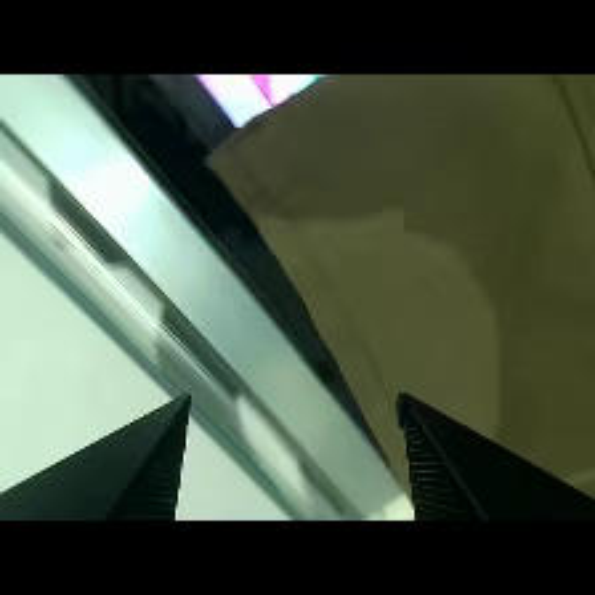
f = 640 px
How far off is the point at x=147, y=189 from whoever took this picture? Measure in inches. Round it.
9 inches
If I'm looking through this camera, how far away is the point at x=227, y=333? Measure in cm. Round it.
25 centimeters
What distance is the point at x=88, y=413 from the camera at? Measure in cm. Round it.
25 centimeters
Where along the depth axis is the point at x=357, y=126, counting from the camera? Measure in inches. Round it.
9 inches
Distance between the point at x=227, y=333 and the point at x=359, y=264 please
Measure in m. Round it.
0.06 meters
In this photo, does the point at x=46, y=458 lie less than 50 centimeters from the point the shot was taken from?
yep
